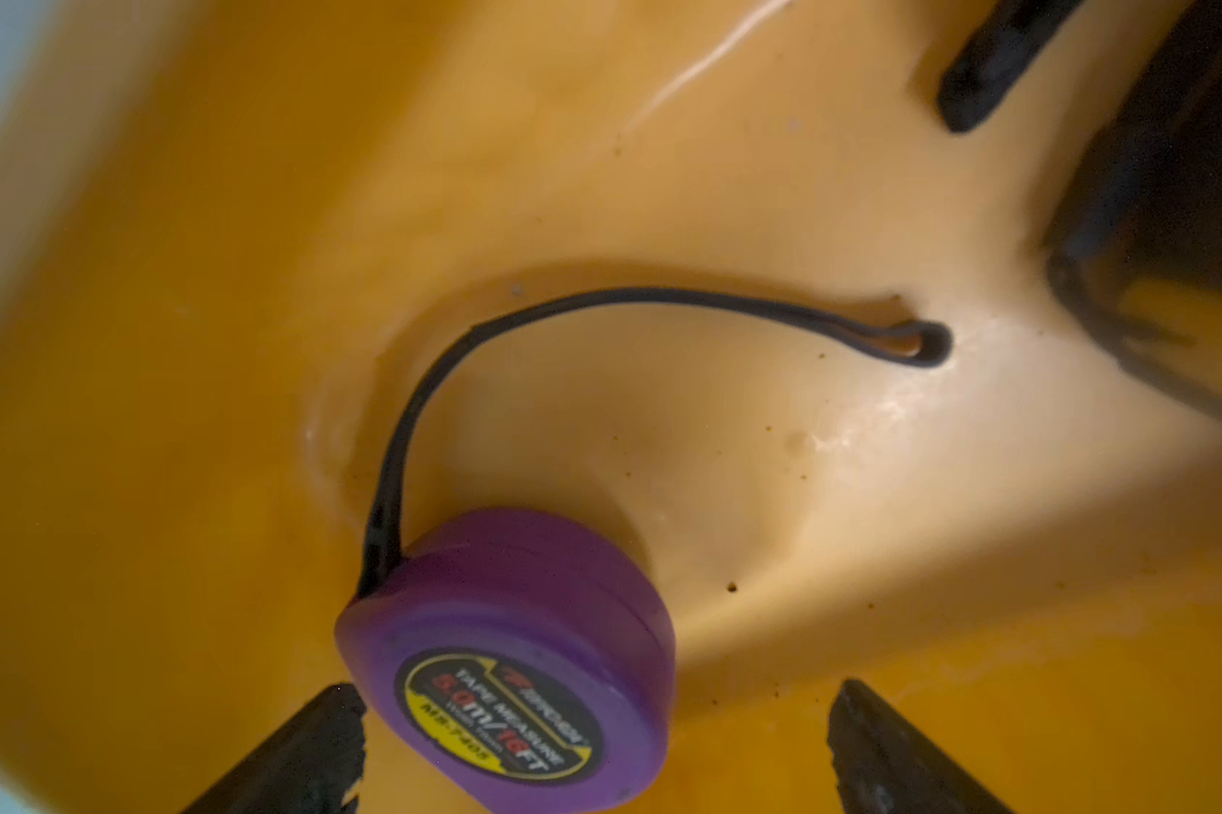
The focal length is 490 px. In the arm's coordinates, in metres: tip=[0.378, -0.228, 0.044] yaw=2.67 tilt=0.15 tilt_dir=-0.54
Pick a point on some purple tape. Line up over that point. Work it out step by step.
Purple tape: at (511, 679)
Where the gripper would land: (596, 705)
Gap right in the image: about -0.017 m
Gap up in the image: about 0.006 m
Image right, in the arm's axes = (cos(yaw), sin(yaw)) = (cos(2.67), sin(2.67)) = (-0.891, 0.454)
Image up, in the arm's axes = (-sin(yaw), cos(yaw)) = (-0.454, -0.891)
Move = gap right * image right + gap up * image up = -0.017 * (-0.891, 0.454) + 0.006 * (-0.454, -0.891) = (0.012, -0.013) m
New position = tip + move = (0.378, -0.228) + (0.012, -0.013) = (0.390, -0.241) m
Distance to move = sqrt(0.012^2 + (-0.013)^2) = 0.018 m
Lined up before moving (within 0.02 m)? 0.018 < 0.02, so yes
